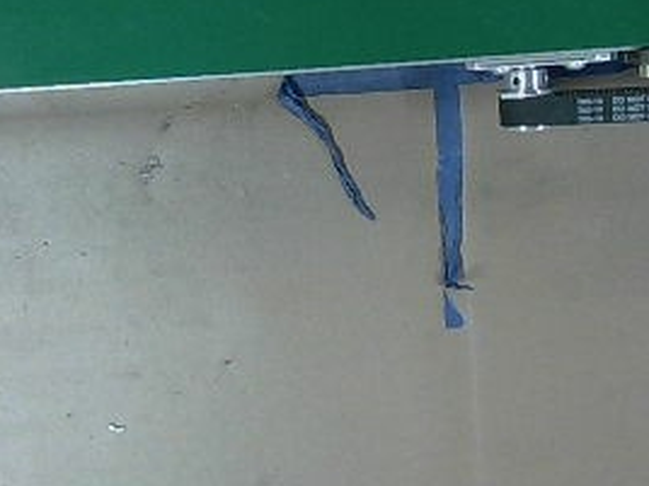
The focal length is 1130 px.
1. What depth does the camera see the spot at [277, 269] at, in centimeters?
45.4 cm
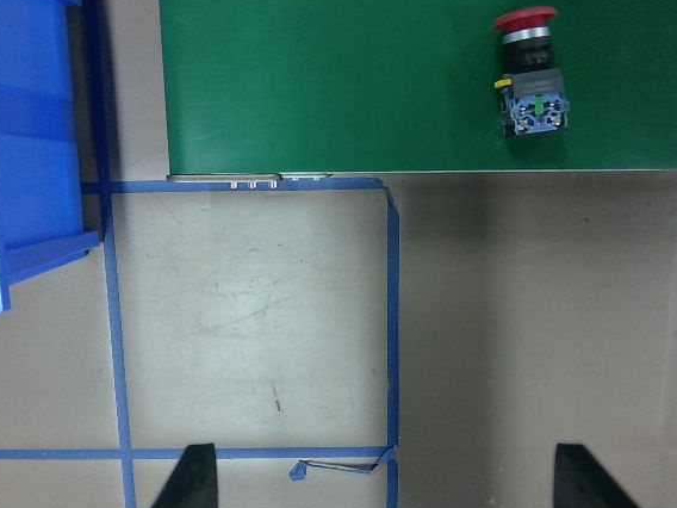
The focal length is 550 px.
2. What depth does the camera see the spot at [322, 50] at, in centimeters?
37.9 cm
